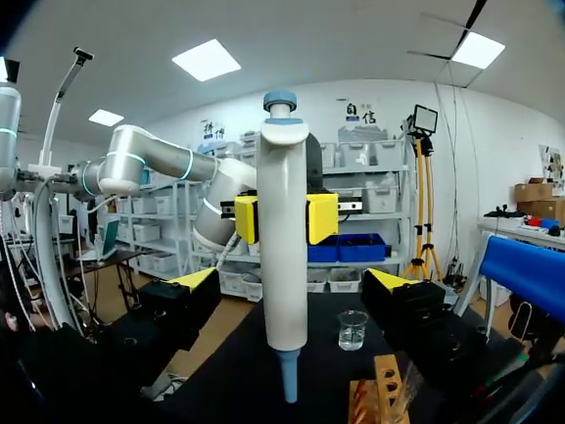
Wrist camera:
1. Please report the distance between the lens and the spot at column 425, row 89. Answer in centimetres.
185.6 centimetres
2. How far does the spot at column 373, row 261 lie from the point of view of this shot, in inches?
64.5 inches
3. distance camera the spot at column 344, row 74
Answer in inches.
80.6 inches
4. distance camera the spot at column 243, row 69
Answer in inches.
77.0 inches
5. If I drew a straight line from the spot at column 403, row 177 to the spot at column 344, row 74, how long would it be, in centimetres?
144.0 centimetres
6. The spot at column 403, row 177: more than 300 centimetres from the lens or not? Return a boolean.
False
